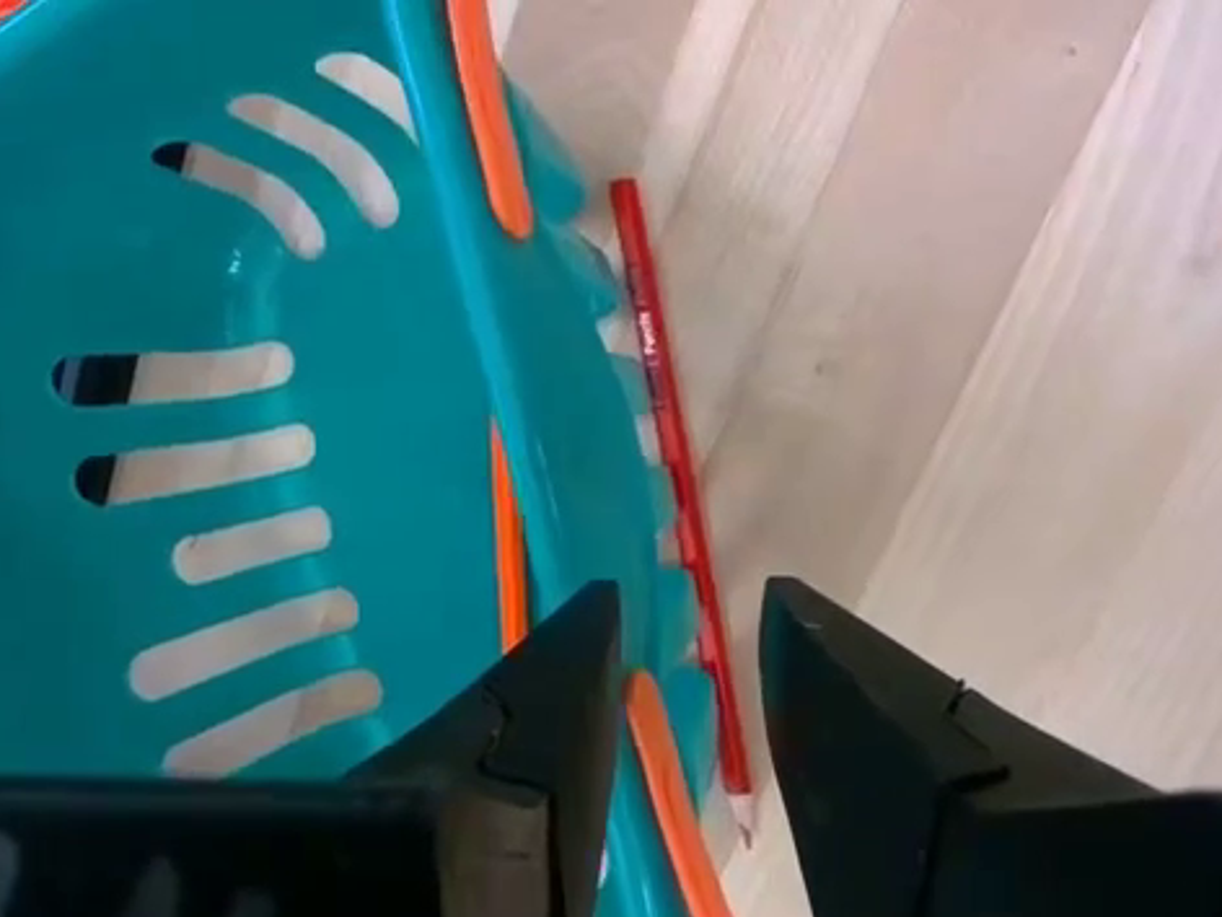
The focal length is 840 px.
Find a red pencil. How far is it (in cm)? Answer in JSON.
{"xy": [625, 192], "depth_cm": 21.1}
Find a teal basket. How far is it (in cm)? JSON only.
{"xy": [40, 255], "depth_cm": 20.4}
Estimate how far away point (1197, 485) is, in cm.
17.6
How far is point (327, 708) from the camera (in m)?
0.26
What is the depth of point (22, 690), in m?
0.20
